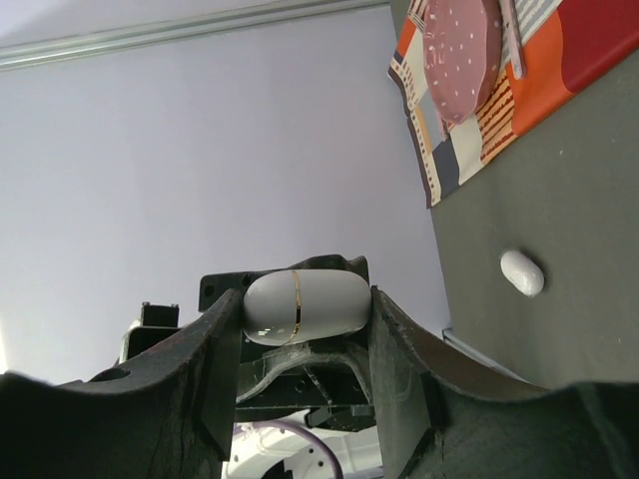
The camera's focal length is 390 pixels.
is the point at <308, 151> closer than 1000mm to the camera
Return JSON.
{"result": true}
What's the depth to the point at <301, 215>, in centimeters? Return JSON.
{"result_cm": 82.6}
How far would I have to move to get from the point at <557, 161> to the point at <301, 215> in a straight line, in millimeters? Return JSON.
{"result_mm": 517}
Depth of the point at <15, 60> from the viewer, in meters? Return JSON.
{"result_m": 0.793}
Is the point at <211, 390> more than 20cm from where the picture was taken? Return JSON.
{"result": false}
